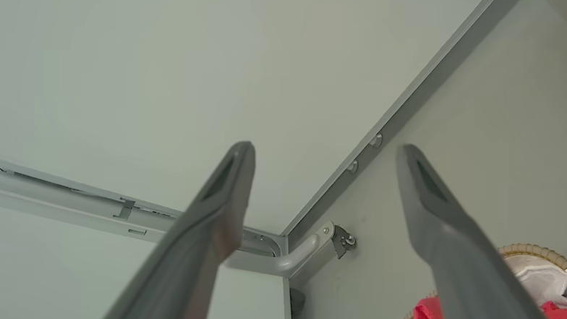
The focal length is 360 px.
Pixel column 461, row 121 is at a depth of 66.2 centimeters.
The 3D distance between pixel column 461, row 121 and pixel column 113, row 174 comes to 76.2 centimeters.
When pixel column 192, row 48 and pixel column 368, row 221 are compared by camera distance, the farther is pixel column 368, row 221.
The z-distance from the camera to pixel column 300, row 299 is 96.2 centimeters.
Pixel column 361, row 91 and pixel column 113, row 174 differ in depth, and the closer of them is pixel column 361, row 91.
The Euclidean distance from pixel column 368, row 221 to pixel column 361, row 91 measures 30.7 centimeters.
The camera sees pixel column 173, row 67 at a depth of 67.1 centimeters.
